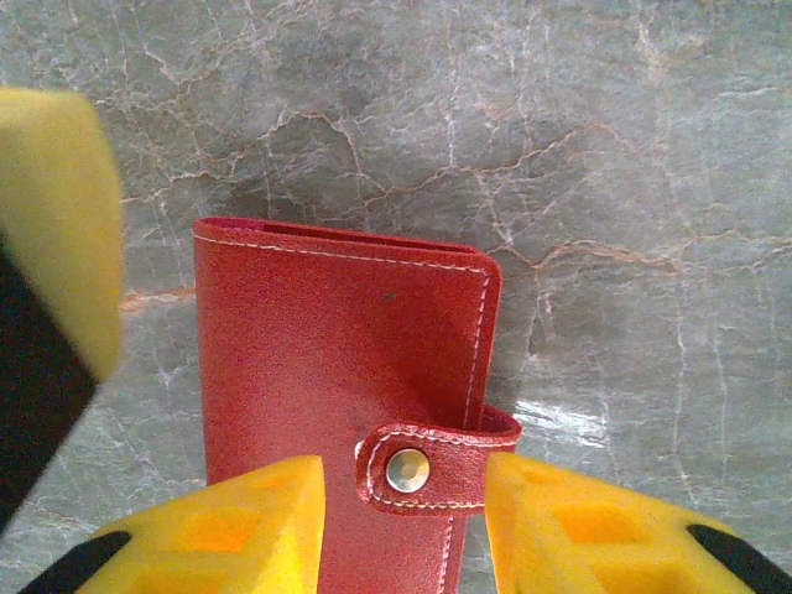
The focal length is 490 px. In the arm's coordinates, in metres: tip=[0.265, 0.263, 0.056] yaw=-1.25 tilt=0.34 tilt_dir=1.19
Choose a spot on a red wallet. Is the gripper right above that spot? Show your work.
Red wallet: pixel (344, 340)
Spot straight below the gripper: (415, 448)
Gap right in the image ≈ -0.018 m
Gap up in the image ≈ 0.021 m
Image right, in the arm's axes = (cos(yaw), sin(yaw)) = (cos(-1.25), sin(-1.25)) = (0.315, -0.949)
Image up, in the arm's axes = (-sin(yaw), cos(yaw)) = (0.949, 0.315)
Move = gap right × image right + gap up × image up = -0.018 × (0.315, -0.949) + 0.021 × (0.949, 0.315) = (0.014, 0.024) m
Target = tip + move = (0.265, 0.263) + (0.014, 0.024) = (0.279, 0.287) m
Distance to move = √(0.014² + 0.024²) = 0.028 m
Lined up (within 0.02 m)? 0.028 ≥ 0.02, so no
